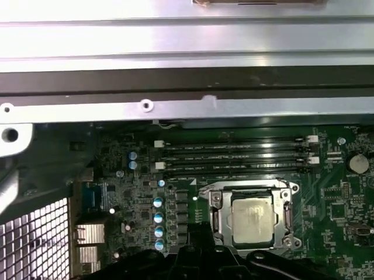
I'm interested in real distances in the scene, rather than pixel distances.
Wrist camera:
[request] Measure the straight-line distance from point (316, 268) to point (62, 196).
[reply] About 24.8 centimeters
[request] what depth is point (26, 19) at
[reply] About 25.1 centimeters
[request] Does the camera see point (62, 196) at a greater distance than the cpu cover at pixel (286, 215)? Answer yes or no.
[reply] No
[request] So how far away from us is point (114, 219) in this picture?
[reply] About 22.8 centimeters
